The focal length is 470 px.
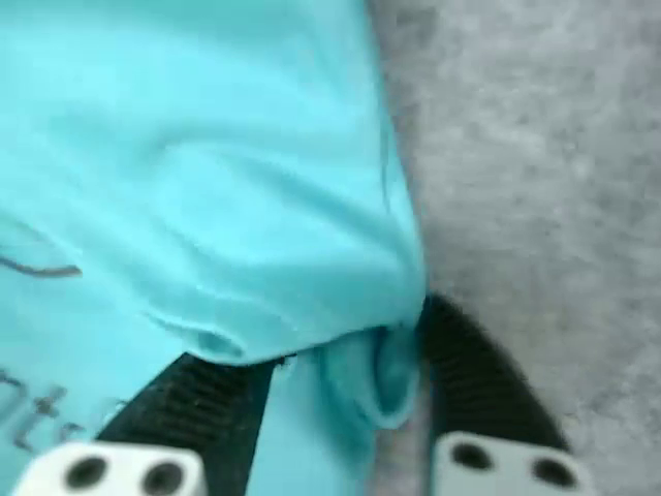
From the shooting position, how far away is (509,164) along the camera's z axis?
0.342 feet

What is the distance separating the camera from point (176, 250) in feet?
0.38

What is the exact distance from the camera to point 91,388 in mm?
131

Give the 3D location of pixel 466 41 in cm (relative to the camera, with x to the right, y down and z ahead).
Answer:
(2.9, -4.0, 9.5)

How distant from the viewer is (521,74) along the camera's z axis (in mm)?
97

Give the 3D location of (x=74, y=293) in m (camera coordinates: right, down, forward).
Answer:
(-0.065, 0.014, 0.123)

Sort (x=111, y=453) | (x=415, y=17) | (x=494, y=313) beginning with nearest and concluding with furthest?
(x=111, y=453)
(x=415, y=17)
(x=494, y=313)

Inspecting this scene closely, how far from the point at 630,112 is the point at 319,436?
0.11 metres

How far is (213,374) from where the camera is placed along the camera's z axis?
3.87 inches

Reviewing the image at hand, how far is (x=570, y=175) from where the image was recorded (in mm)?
105

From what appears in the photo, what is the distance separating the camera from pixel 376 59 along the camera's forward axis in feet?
0.32

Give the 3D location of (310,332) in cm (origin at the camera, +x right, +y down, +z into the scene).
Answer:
(-0.3, 2.2, 11.4)

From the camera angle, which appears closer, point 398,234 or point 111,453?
point 111,453

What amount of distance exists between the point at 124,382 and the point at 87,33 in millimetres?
88

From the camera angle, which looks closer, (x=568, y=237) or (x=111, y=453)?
(x=111, y=453)

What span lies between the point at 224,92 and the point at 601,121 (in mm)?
81

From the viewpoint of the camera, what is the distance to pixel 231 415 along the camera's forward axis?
0.09 m

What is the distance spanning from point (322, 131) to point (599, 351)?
3.55 inches

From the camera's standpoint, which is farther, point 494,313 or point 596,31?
point 494,313

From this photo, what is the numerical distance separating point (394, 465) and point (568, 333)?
60 millimetres

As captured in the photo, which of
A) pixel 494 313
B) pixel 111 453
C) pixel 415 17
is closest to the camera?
pixel 111 453

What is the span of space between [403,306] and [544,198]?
40mm

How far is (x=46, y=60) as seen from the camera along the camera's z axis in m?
0.10
